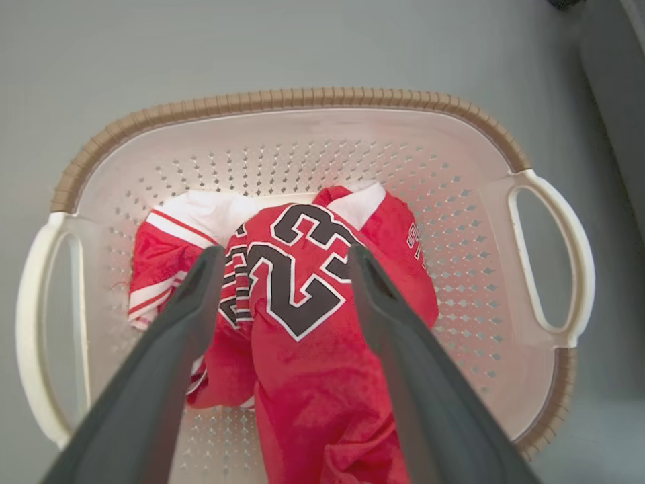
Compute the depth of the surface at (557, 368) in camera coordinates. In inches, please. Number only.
8.2

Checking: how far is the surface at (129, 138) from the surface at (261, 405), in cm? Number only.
17.4

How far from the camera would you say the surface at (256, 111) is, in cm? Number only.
19.5

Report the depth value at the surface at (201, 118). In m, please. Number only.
0.187

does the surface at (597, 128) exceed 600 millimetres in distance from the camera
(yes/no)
no

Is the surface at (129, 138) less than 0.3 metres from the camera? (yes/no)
yes

